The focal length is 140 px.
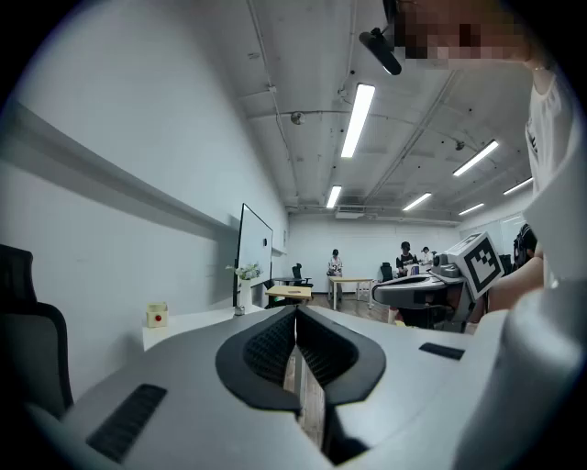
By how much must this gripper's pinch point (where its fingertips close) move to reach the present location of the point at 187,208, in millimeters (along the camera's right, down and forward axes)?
(-829, -261, 791)

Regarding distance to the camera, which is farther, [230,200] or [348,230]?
[348,230]

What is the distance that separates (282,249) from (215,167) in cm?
341.0

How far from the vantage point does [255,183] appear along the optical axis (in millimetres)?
2185

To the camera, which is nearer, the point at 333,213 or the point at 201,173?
the point at 201,173

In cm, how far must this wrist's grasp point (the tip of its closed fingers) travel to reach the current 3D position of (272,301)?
273.6

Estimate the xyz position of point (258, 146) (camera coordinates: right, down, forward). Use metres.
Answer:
(-0.653, -1.616, 2.206)

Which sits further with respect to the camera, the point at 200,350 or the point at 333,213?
the point at 333,213

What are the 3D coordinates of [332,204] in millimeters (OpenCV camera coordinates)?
(1159, -961, 4075)

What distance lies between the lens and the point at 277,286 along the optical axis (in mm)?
2310

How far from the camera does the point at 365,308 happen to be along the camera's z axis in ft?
10.453

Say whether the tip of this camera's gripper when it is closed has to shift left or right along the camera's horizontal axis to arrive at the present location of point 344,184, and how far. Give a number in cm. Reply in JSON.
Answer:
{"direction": "right", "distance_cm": 151.7}

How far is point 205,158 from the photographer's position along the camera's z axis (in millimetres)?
985

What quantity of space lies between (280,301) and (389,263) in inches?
178.66

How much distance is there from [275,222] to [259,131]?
2099 mm

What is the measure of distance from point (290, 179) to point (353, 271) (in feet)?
12.974

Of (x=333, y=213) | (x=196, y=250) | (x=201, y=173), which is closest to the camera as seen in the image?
(x=201, y=173)

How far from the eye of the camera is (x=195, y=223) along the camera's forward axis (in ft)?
3.633

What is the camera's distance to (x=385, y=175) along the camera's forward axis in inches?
129.24

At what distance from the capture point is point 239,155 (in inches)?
62.94

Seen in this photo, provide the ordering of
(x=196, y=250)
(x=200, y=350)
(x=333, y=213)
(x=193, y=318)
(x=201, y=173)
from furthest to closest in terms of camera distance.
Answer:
(x=333, y=213) > (x=196, y=250) > (x=201, y=173) > (x=193, y=318) > (x=200, y=350)

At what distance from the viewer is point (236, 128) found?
4.633 feet

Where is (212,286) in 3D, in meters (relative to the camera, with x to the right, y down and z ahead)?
(-0.871, 0.544, 1.297)

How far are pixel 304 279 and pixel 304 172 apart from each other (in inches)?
132.18

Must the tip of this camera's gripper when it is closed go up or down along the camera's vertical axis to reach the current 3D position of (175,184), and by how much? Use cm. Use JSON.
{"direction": "up", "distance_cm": 39.4}

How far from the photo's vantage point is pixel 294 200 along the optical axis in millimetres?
4652

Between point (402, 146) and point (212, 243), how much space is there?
3.955 m
